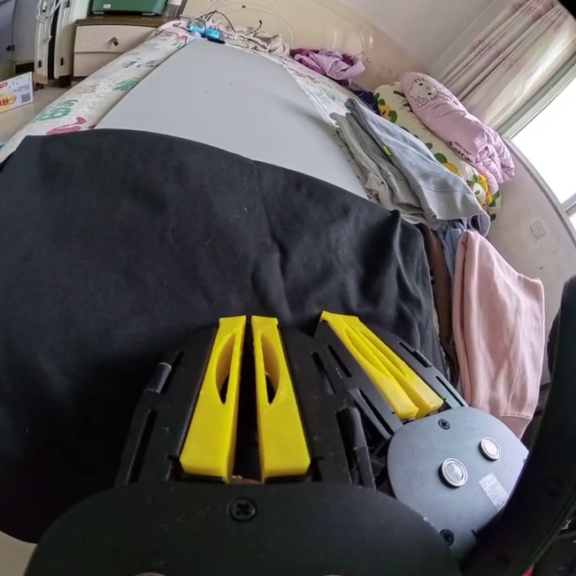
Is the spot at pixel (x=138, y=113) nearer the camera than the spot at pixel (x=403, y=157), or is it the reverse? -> spot at pixel (x=138, y=113)
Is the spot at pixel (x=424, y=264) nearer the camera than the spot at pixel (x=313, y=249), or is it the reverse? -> spot at pixel (x=313, y=249)
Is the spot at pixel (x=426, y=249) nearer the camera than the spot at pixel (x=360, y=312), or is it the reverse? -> spot at pixel (x=360, y=312)
